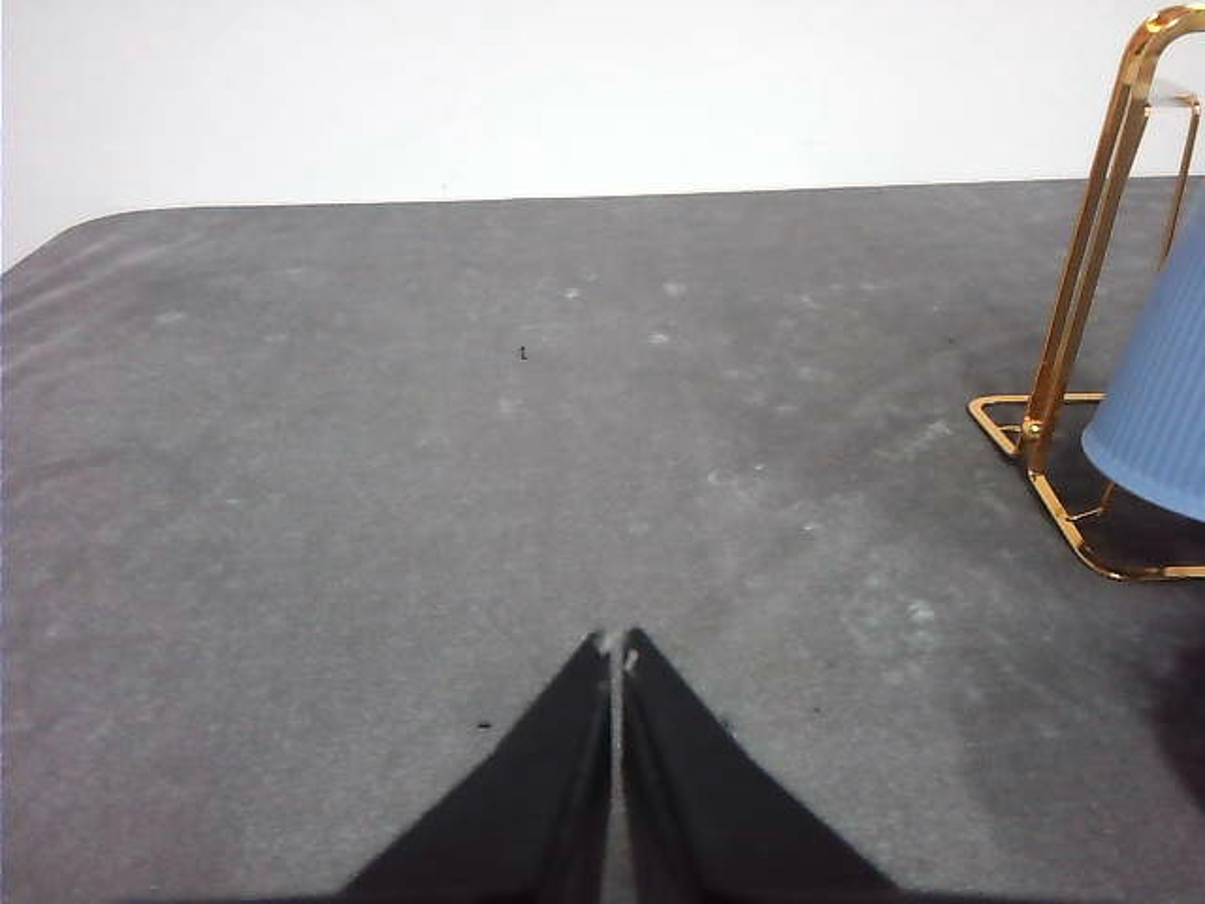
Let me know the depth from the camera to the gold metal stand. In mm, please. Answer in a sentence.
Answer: In this image, the depth of the gold metal stand is roughly 286 mm.
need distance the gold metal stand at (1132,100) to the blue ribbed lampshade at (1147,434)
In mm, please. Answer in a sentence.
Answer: Measured point to point, the gold metal stand at (1132,100) and the blue ribbed lampshade at (1147,434) are 112 mm apart.
